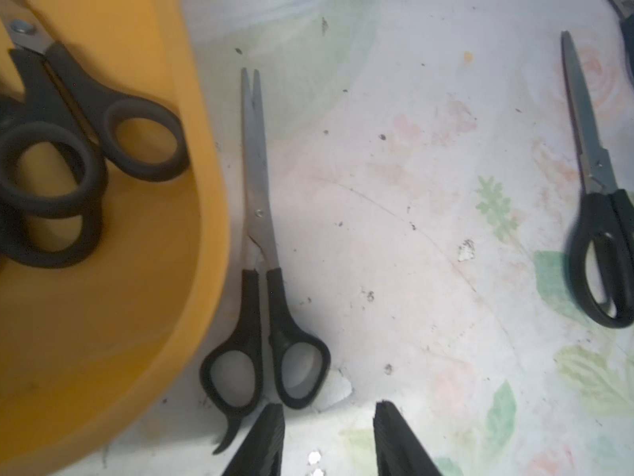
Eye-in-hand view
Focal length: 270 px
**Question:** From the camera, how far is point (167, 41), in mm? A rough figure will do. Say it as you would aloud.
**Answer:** Sixty-five millimetres.

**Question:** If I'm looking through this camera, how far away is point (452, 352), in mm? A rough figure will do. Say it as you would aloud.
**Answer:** One hundred thirty-three millimetres.

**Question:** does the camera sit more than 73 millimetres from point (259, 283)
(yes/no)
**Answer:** Yes.

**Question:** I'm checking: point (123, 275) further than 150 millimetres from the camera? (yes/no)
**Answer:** No.

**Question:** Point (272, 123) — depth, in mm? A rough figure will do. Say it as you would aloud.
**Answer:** One hundred thirty-two millimetres.

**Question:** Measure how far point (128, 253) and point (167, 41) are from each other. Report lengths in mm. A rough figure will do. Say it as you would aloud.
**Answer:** Eighty-four millimetres.

